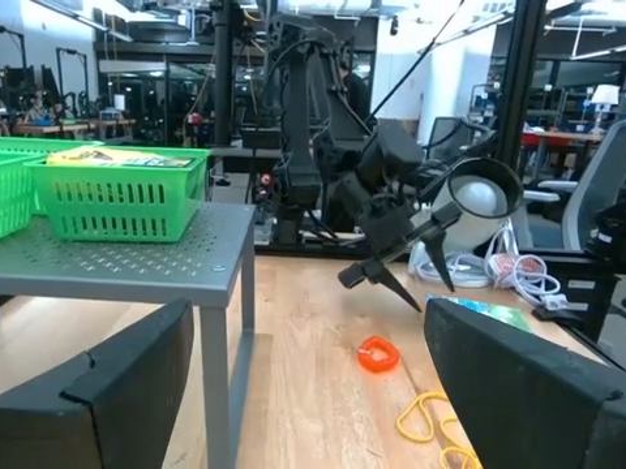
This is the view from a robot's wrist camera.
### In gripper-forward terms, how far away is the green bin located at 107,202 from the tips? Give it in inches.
7.5 in ahead.

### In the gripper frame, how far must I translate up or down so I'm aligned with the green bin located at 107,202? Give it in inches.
It's 0.9 in down.

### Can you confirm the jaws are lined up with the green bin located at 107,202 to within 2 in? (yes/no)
no

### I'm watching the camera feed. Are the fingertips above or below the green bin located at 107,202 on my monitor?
The fingertips appear below the green bin located at 107,202 in the photo.

